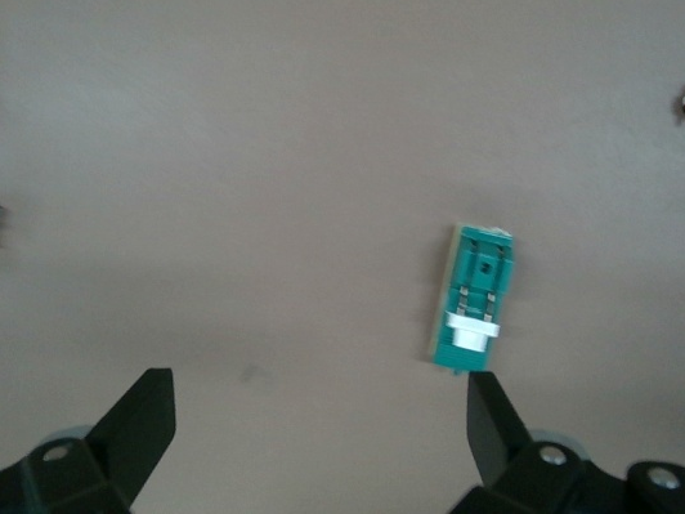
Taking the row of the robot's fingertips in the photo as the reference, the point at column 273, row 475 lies below it.
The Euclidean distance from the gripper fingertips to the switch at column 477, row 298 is 0.264 m.
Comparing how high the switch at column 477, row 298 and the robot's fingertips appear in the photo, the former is higher.
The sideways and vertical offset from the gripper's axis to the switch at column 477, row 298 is 0.111 m right and 0.030 m down.
